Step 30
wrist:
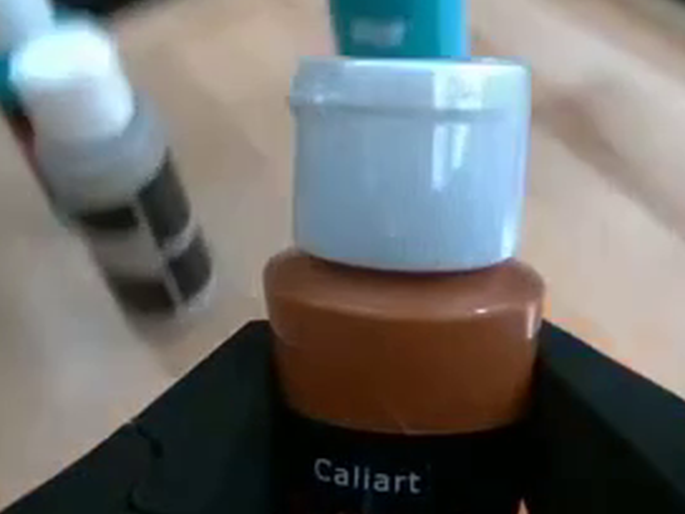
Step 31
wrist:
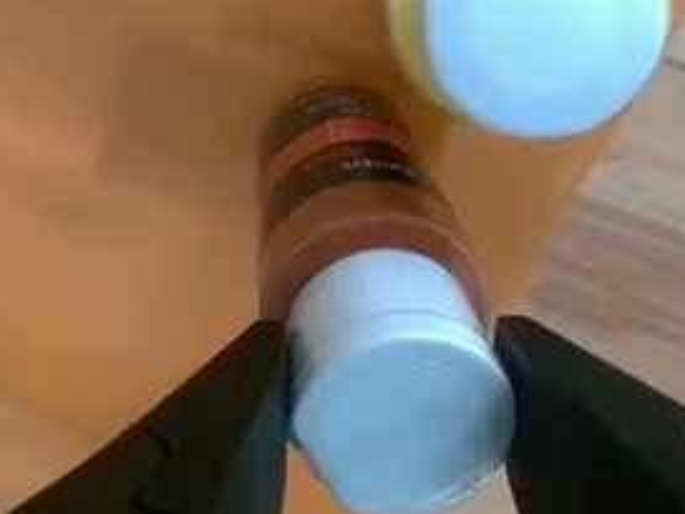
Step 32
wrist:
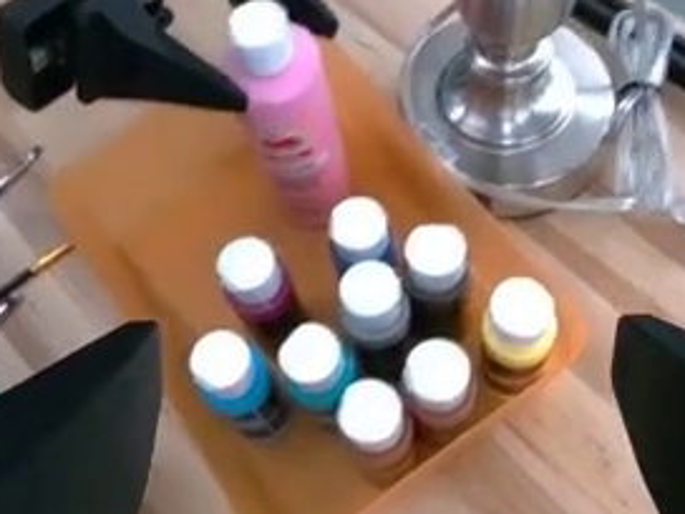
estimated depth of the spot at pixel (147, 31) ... 34.8 centimetres
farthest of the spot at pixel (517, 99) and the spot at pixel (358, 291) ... the spot at pixel (517, 99)
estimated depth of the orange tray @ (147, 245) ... 51.0 centimetres
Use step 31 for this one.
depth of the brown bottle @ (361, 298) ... 10.7 centimetres
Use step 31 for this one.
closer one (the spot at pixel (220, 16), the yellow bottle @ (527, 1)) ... the yellow bottle @ (527, 1)
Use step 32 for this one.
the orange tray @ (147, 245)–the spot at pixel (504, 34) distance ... 25.3 centimetres
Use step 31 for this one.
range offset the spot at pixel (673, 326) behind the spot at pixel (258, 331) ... 11.1 centimetres
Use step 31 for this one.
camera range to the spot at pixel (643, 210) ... 20.1 centimetres
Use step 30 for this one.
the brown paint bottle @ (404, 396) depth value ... 8.2 centimetres
